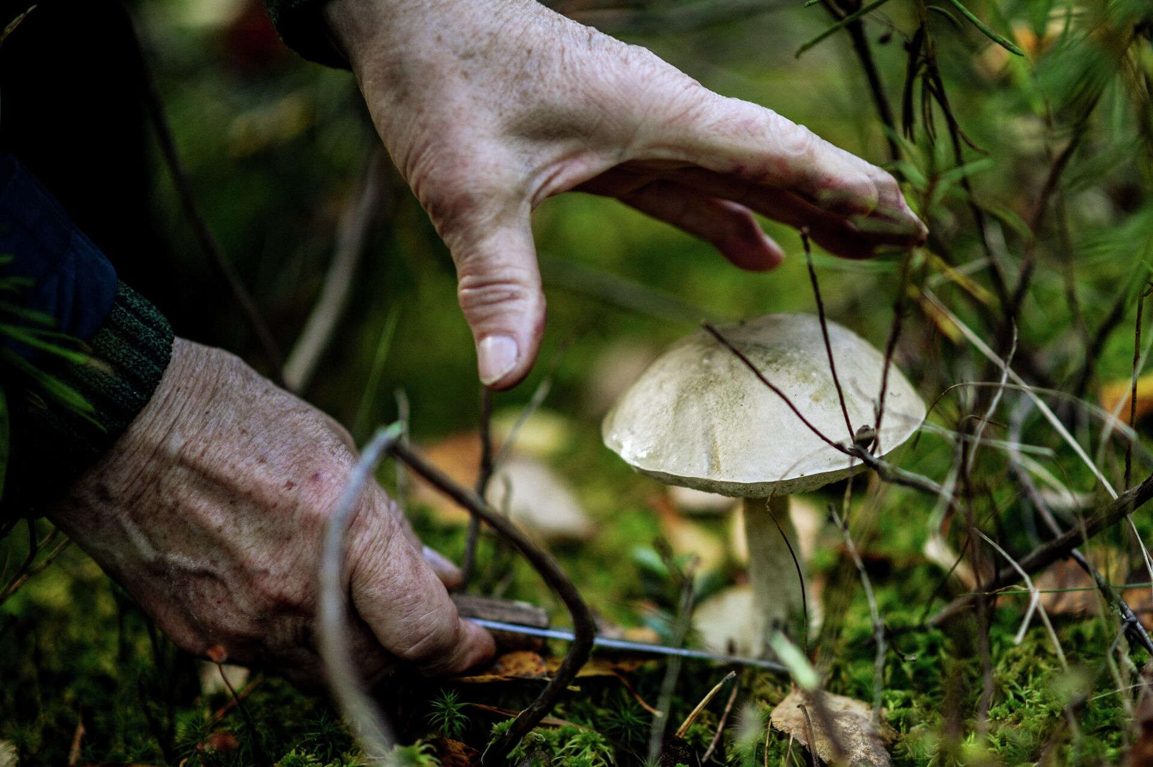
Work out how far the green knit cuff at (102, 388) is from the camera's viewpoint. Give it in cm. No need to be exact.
Approx. 24 cm.

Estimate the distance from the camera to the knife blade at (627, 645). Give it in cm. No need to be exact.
Approx. 27 cm.

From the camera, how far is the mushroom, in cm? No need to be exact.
Approx. 23 cm.

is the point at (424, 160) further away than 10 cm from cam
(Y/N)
Y.

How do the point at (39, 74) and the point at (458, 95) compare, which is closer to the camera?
The point at (458, 95).

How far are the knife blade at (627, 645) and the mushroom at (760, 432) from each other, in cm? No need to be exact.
Approx. 8 cm.

